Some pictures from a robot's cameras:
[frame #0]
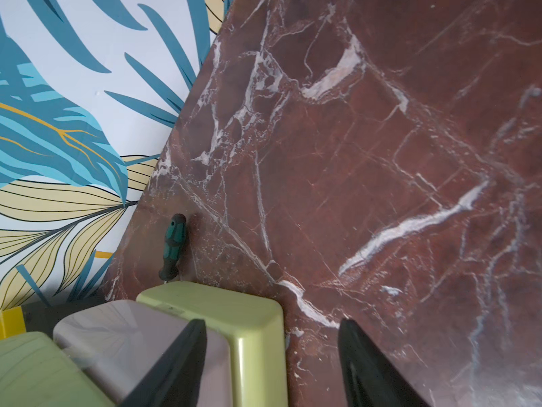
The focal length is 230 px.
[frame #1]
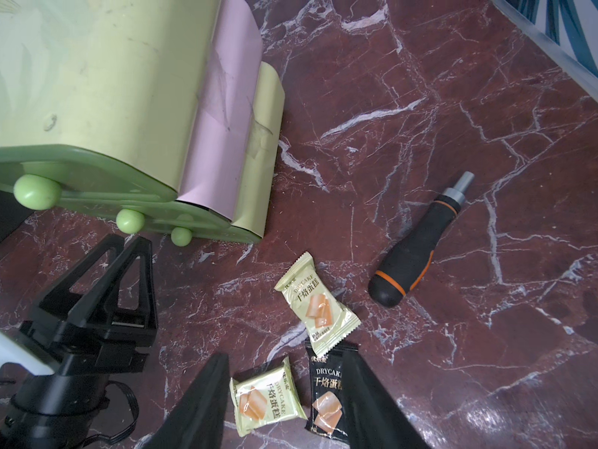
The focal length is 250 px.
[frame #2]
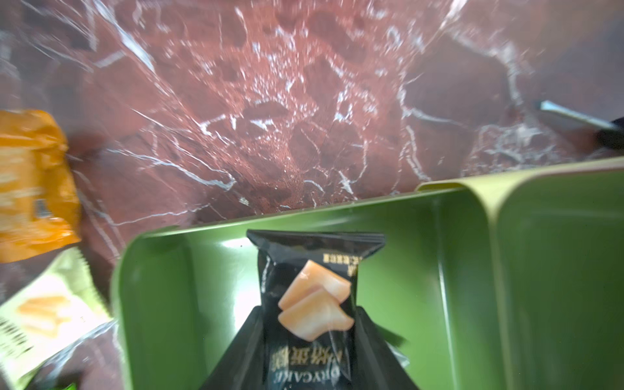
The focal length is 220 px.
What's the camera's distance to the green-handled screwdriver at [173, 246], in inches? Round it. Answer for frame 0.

13 inches.

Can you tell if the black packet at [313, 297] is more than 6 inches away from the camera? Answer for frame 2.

No.

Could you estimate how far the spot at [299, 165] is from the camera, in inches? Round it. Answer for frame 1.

It's about 13 inches away.

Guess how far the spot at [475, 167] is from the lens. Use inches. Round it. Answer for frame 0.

It's about 6 inches away.

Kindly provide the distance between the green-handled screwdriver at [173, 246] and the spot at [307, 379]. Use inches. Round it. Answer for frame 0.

They're about 9 inches apart.

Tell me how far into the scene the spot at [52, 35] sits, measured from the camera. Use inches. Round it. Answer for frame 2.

The camera is 6 inches from the spot at [52, 35].

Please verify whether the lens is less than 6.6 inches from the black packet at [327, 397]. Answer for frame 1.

No.

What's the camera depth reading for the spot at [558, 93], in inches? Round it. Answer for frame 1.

Around 11 inches.

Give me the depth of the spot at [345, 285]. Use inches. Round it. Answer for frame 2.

It's about 3 inches away.

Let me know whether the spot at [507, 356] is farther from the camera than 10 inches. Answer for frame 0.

No.

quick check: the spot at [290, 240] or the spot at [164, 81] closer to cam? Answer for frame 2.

The spot at [290, 240] is closer.

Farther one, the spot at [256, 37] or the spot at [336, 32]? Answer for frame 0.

Probably the spot at [256, 37].

